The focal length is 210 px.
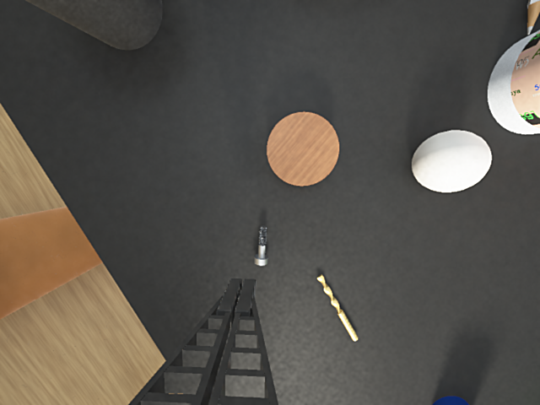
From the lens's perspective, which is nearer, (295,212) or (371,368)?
(295,212)

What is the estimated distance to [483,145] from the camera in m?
0.121

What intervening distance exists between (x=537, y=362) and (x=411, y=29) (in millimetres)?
297

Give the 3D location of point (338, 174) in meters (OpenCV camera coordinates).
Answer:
(0.053, -0.022, 0.163)

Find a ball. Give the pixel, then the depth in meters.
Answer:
(451, 161), 0.123 meters

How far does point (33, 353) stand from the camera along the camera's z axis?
0.740 feet

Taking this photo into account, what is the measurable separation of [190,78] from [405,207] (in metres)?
0.191

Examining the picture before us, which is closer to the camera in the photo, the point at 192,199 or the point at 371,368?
the point at 192,199

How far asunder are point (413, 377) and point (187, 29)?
1.122 ft

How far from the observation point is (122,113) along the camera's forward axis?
0.160 meters

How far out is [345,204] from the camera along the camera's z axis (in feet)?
0.546

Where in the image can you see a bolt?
[261, 256]

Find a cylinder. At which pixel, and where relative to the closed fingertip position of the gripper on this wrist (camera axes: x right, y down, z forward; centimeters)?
(303, 148), offset (3.9, -8.7, 1.2)

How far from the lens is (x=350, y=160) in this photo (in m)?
0.161

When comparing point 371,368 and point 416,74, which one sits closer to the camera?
point 416,74

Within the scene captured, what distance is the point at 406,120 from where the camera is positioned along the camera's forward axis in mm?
155

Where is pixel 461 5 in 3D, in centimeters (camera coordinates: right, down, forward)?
(12.9, -13.3, 14.2)

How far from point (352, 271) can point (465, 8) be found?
202 mm

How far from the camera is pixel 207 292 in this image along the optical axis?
18.3 centimetres

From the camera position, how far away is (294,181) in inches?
5.68
